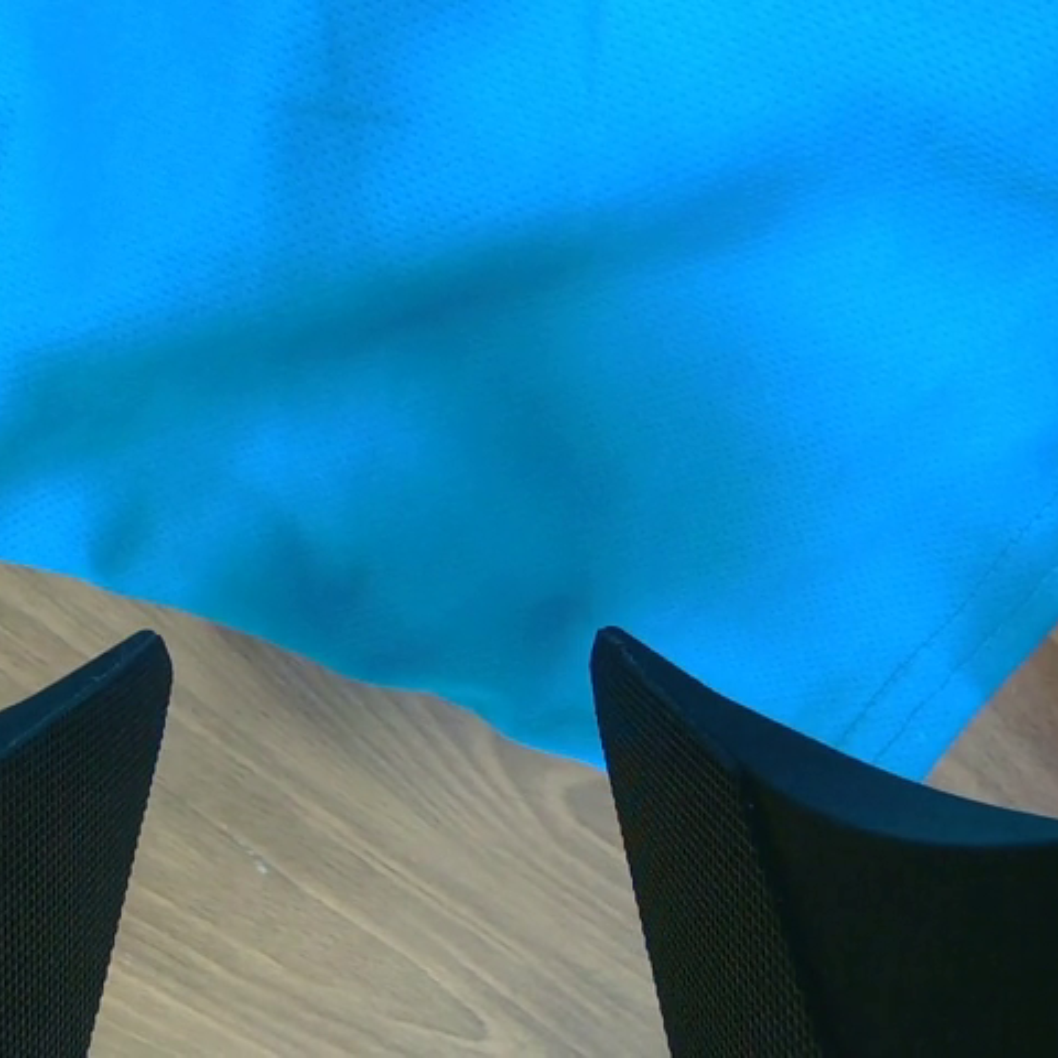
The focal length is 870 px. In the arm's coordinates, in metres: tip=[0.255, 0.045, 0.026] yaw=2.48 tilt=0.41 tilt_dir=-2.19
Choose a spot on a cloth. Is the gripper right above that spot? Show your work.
Cloth: pixel (419, 342)
Where the gripper would land: (377, 609)
Gap right in the picture ≈ 0.008 m
Gap up in the picture ≈ 0.050 m
Picture right, in the arm's axes = (cos(yaw), sin(yaw)) = (cos(2.48), sin(2.48)) = (-0.789, 0.614)
Picture up, in the arm's axes = (-sin(yaw), cos(yaw)) = (-0.614, -0.789)
Move = gap right · picture right + gap up · picture up = 0.008 · (-0.789, 0.614) + 0.050 · (-0.614, -0.789) = (-0.037, -0.035) m
New position = tip + move = (0.255, 0.045) + (-0.037, -0.035) = (0.218, 0.010) m
Distance to move = √((-0.037)² + (-0.035)²) = 0.051 m
Lined up (within 0.02 m)? 0.051 ≥ 0.02, so no
